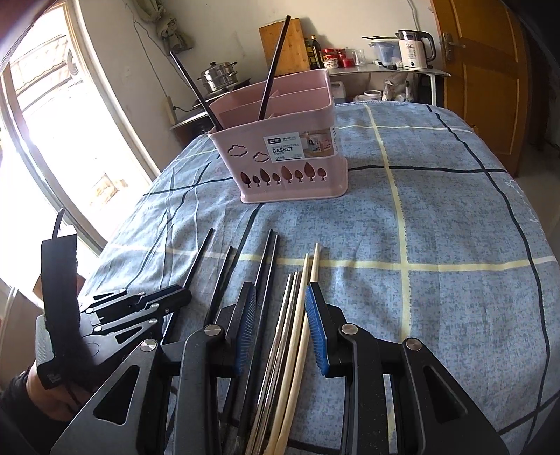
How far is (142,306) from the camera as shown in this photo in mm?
175

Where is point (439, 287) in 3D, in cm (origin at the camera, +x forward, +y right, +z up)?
(13.7, 13.2, -4.3)

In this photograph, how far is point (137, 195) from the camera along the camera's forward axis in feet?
8.16

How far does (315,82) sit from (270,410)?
34.3cm

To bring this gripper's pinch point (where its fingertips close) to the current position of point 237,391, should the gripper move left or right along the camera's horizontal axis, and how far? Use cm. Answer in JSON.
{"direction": "left", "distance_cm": 3.3}

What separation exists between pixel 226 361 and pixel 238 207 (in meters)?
0.24

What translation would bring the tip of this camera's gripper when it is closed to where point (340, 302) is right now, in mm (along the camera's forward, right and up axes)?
(33, 49, -18)

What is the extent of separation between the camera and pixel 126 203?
2.54 meters

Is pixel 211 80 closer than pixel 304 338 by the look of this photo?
No

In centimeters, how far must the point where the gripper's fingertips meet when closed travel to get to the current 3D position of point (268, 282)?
6.8

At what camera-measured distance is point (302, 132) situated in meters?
0.20

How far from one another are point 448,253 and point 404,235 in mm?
49

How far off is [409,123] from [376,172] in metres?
0.20

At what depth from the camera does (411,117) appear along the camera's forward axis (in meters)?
0.34

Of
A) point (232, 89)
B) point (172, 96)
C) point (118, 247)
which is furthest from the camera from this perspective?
point (172, 96)

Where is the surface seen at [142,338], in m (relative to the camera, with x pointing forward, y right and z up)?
(0.124, -0.102, -0.078)

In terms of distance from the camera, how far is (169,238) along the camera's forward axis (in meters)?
0.29

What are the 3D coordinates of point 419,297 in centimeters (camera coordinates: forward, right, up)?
(13.9, 11.1, -4.9)

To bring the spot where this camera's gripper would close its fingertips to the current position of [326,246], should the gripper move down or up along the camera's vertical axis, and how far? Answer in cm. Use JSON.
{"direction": "up", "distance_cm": 2.6}

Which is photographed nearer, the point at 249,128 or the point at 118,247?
the point at 249,128

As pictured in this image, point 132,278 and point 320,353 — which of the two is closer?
point 320,353

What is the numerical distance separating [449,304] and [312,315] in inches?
4.84

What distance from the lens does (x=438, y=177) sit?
0.695ft

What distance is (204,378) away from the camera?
52 millimetres

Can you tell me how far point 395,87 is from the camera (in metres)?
1.00

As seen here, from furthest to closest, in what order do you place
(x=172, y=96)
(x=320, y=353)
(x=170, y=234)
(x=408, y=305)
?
(x=172, y=96)
(x=170, y=234)
(x=408, y=305)
(x=320, y=353)

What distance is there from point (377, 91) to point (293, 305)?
1577mm
